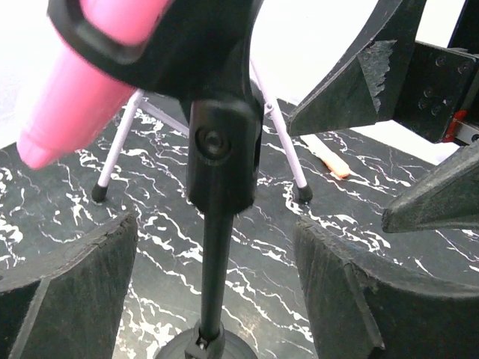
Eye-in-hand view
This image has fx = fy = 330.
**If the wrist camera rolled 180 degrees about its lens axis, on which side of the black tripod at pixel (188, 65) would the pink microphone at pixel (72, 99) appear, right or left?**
right

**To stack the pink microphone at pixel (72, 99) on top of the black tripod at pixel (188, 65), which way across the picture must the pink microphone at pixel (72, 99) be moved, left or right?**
right

